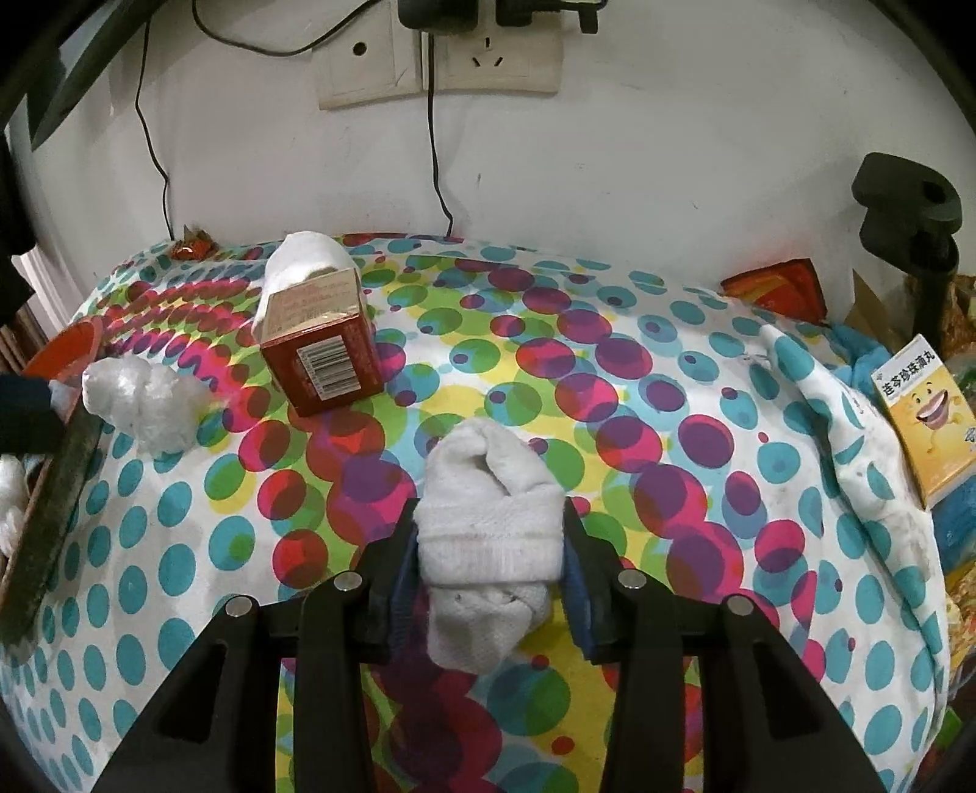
the white sock at <489, 510> width across (metres) ... 0.036
the dotted cloth or the white sock at <489, 510> in front ... white sock
